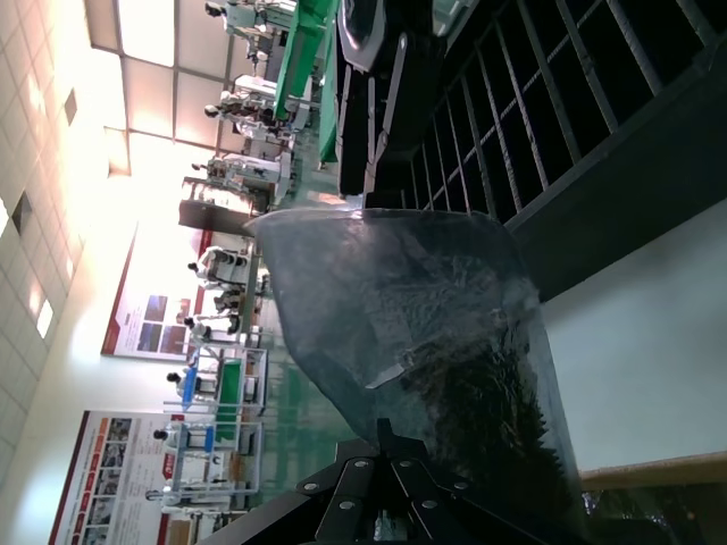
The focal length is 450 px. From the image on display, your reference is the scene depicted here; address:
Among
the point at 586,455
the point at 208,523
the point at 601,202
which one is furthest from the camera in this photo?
the point at 208,523

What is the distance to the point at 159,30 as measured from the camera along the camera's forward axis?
637.4cm

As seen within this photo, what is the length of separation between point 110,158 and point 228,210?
248.7 cm

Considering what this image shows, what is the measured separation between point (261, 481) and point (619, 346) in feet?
19.188

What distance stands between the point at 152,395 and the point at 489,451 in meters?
7.835

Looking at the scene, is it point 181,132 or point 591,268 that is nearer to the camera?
point 591,268

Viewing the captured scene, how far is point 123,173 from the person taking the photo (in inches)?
321.88

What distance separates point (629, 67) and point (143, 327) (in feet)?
26.498

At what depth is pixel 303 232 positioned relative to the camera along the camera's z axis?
20.3cm

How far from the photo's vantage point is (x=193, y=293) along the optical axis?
25.338 ft

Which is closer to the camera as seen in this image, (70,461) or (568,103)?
(568,103)

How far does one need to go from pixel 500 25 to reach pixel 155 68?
25.388 ft

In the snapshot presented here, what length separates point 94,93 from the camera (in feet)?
23.038

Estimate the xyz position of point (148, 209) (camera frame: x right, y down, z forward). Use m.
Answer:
(-3.891, -1.117, 8.134)

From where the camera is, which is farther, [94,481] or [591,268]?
[94,481]

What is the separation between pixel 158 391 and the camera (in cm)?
709.0

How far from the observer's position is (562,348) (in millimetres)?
461

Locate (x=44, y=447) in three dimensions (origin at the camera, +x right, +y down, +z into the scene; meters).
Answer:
(-4.475, 2.518, 6.249)

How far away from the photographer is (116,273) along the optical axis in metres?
7.608

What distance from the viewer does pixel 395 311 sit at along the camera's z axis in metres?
0.195

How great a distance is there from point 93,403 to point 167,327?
1.537 metres

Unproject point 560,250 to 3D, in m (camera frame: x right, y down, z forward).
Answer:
(0.172, -0.017, 0.381)

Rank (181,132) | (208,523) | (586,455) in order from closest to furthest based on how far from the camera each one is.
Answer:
(586,455) < (208,523) < (181,132)
